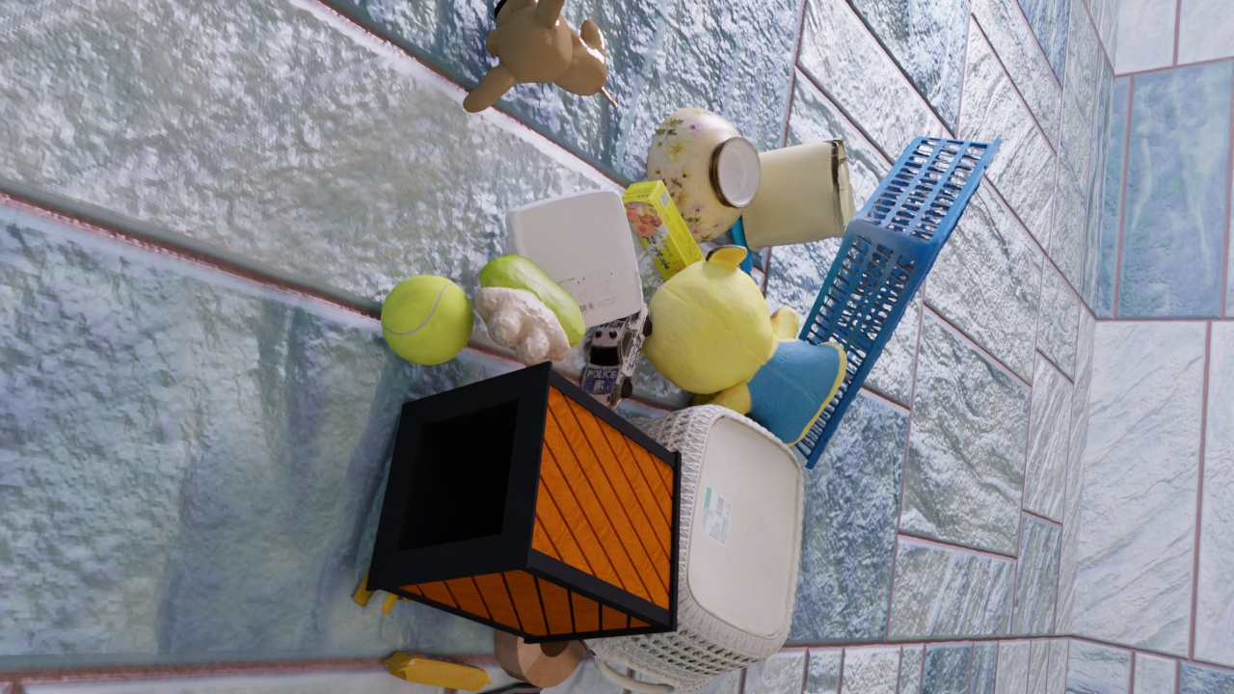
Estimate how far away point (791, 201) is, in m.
0.95
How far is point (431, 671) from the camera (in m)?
0.67
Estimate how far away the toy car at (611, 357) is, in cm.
80.9
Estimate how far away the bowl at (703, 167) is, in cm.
91.0
